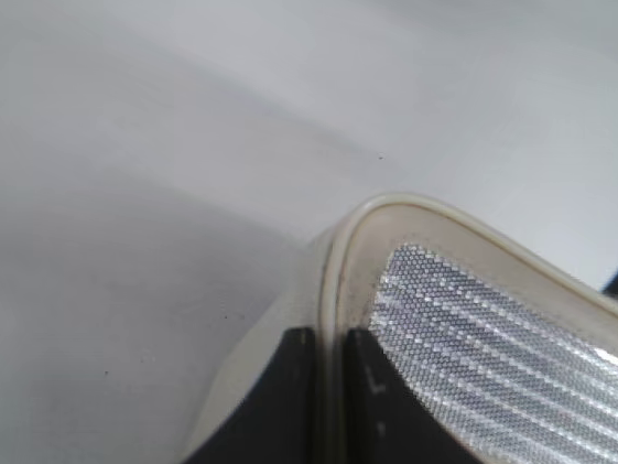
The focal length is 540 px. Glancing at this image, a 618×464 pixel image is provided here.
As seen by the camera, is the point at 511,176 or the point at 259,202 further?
the point at 511,176

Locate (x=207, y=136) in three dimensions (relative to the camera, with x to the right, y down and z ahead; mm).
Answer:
(-53, -50, 281)

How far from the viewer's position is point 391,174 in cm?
30.5

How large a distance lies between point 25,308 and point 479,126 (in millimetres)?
268

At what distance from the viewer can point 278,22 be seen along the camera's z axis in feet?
1.057

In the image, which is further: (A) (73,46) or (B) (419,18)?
(B) (419,18)

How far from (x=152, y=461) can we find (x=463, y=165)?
226 millimetres

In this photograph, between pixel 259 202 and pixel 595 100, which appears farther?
pixel 595 100

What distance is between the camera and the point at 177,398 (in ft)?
0.759

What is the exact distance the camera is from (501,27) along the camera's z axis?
0.378 meters

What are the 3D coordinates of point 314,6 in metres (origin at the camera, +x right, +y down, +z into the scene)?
(0.003, -0.140, 0.335)

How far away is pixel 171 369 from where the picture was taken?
23.5 centimetres

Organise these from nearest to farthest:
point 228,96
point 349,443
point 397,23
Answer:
point 349,443
point 228,96
point 397,23

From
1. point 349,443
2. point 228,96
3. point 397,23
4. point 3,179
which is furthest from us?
point 397,23

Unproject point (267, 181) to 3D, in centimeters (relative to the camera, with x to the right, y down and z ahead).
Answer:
(-2.2, -2.6, 28.1)

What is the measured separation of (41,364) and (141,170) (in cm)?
9.7

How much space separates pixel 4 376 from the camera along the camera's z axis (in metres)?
0.217

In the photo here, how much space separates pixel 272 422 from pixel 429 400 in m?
0.092

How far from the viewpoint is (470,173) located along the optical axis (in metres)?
0.322

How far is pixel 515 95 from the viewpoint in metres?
0.357

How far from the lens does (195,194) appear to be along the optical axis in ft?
0.878

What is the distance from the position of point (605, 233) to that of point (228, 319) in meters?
0.239

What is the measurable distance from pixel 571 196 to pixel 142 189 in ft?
0.836
